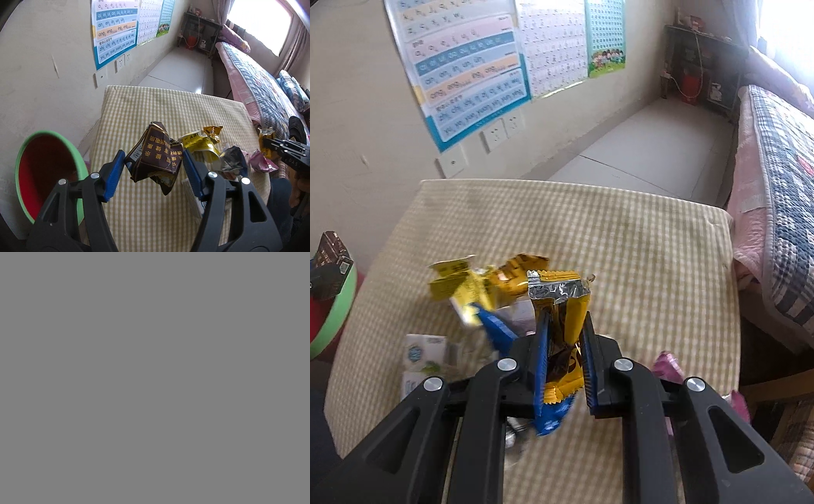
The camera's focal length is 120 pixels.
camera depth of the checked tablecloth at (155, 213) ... 17.8 centimetres
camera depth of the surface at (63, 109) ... 38.5 centimetres
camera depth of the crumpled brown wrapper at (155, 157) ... 10.0 centimetres
